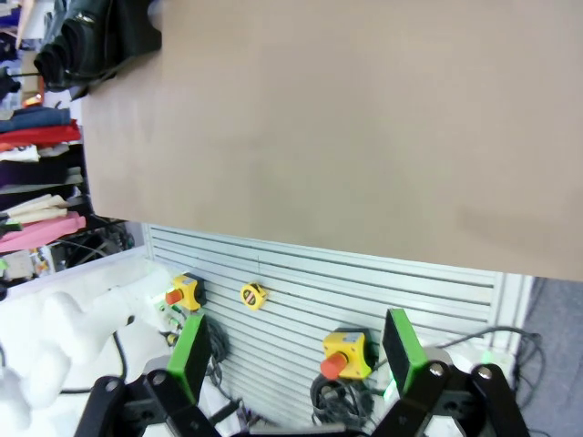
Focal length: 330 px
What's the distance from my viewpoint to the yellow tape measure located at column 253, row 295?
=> Around 72.9 centimeters.
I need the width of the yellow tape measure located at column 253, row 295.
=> Around 5.8 centimeters.
